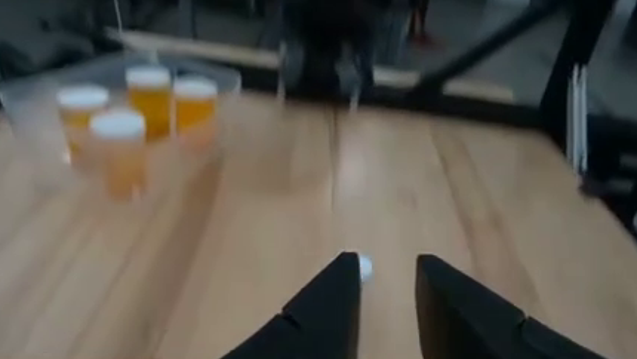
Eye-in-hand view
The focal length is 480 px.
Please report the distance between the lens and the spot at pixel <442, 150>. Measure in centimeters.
62.3 cm
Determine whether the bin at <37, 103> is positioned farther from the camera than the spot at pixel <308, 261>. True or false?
True
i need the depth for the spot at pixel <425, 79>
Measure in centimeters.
70.0 cm
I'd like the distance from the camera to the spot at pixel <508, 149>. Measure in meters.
0.657 m
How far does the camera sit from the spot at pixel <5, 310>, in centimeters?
32.5 cm
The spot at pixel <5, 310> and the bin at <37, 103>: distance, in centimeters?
23.1 cm
